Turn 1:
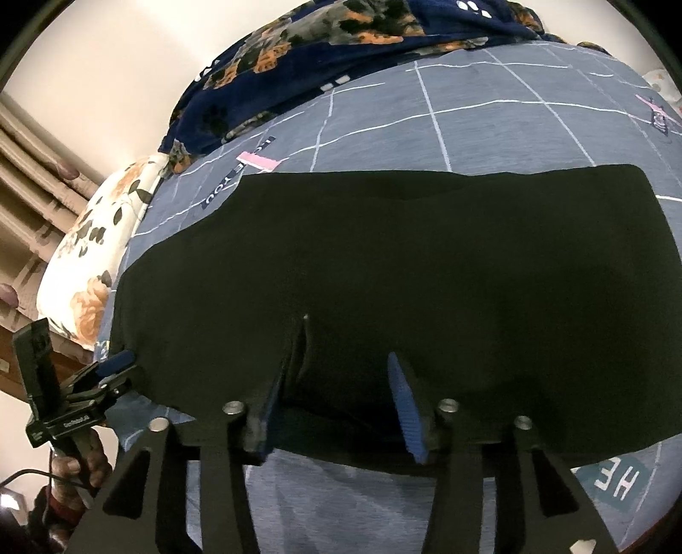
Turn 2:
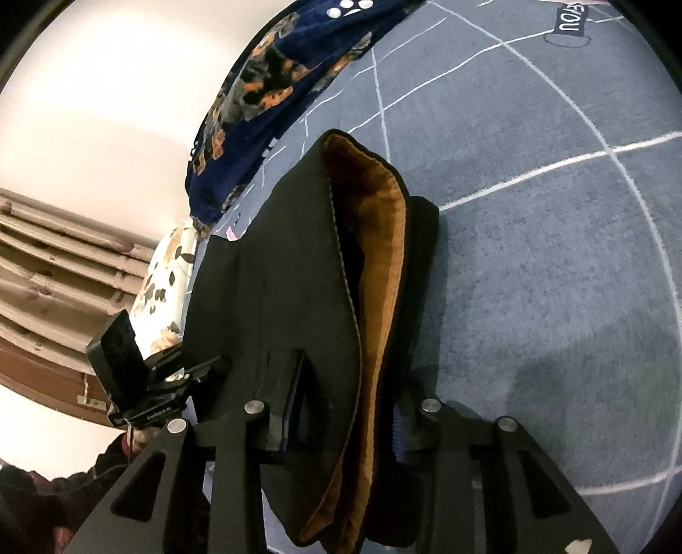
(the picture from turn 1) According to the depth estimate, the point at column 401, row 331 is 0.125 m from the camera.
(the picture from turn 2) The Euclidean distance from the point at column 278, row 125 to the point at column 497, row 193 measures 0.402 m.
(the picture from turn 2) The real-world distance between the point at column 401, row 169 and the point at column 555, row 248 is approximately 0.108 m.
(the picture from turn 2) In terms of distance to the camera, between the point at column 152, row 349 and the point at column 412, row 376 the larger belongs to the point at column 152, row 349.
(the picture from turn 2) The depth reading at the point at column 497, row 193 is 0.100 m.
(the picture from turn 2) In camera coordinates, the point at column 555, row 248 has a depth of 0.075 m.
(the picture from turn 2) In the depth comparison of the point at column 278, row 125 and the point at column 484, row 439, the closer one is the point at column 484, row 439.
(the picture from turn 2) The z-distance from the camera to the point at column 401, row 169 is 0.153 m.
